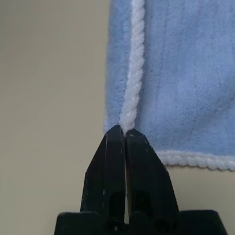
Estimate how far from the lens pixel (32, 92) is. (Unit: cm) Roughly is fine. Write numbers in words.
seventeen centimetres
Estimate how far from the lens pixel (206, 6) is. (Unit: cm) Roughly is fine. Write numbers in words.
sixteen centimetres
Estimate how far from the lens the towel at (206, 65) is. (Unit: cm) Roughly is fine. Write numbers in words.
sixteen centimetres
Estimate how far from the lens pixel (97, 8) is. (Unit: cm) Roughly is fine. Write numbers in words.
eighteen centimetres
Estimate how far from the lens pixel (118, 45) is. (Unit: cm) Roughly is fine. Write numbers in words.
sixteen centimetres
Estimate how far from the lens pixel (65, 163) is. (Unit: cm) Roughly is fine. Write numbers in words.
sixteen centimetres
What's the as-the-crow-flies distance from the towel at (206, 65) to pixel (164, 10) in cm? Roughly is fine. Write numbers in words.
five centimetres
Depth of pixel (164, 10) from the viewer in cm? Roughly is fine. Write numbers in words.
sixteen centimetres
